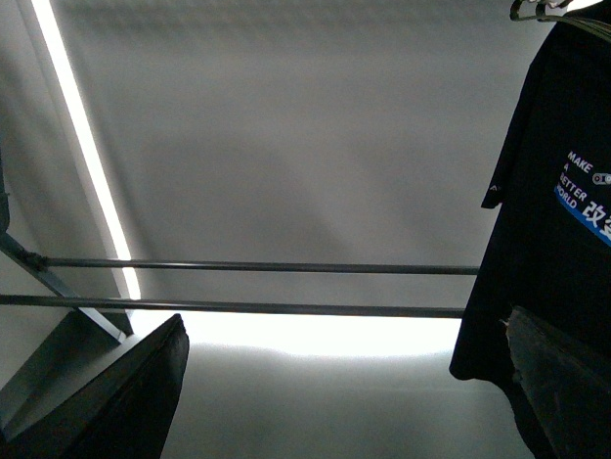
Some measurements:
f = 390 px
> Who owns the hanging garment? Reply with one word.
Unknown
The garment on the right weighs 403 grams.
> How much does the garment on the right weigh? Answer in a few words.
403 grams
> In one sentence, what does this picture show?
A dark garment with printed lettering hangs on the right in a grey, lit enclosure crossed by two horizontal bars, with gripper fingers at the bottom edges.
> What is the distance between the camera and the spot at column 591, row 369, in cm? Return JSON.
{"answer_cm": 7.4}
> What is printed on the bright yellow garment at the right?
The garment is black, not yellow.
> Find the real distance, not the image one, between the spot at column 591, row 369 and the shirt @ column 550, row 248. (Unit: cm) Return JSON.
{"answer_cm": 70.2}
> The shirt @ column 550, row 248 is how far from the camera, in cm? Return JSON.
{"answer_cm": 67.0}
